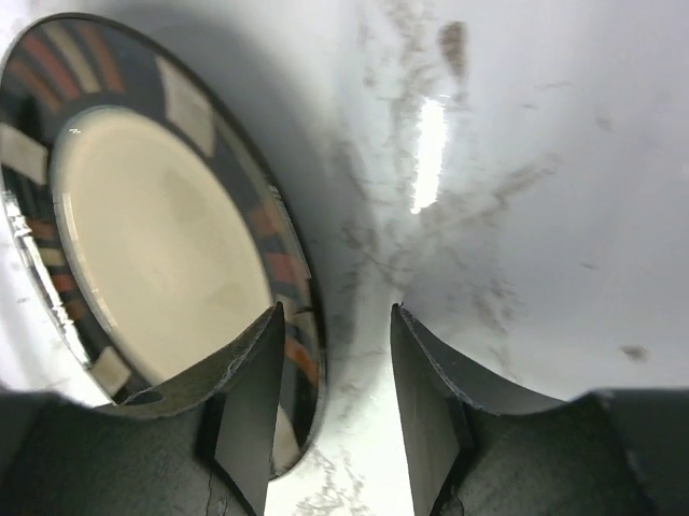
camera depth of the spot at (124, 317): 246 millimeters
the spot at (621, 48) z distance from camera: 92 millimeters
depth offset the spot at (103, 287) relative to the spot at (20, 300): -124 millimeters
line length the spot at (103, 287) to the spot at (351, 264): 171 millimeters
